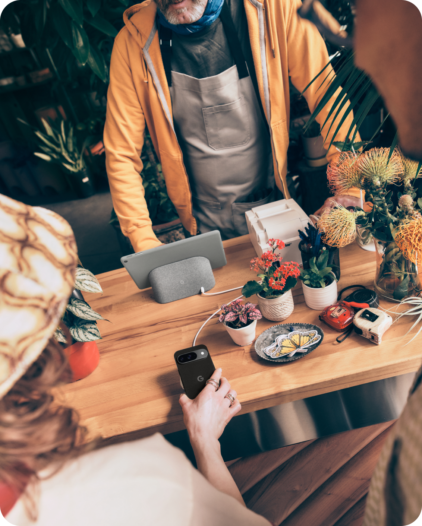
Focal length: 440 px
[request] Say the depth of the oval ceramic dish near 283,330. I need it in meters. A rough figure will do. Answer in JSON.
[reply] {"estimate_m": 1.07}
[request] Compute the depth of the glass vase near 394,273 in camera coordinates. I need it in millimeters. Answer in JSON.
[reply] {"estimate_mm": 1044}
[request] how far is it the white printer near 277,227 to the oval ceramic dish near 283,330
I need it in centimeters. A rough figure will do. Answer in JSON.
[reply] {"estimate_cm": 30}
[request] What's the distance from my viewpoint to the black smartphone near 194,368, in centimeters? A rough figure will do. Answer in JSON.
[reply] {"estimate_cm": 100}
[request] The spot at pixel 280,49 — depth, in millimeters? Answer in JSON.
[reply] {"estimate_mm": 1434}
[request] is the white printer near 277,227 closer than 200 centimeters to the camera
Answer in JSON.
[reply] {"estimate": true}
